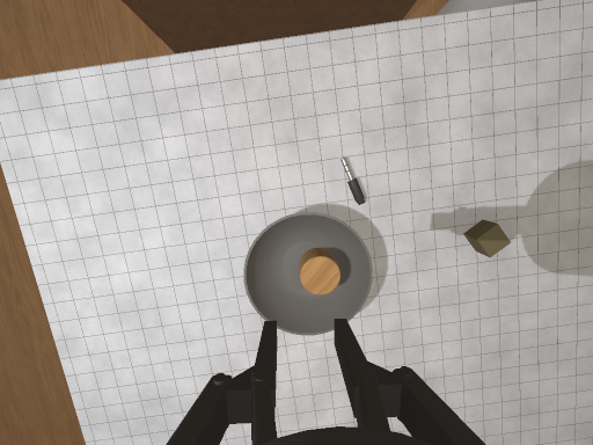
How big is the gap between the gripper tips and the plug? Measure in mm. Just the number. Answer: 260
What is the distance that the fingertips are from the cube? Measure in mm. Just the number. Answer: 324
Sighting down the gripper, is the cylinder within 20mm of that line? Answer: No
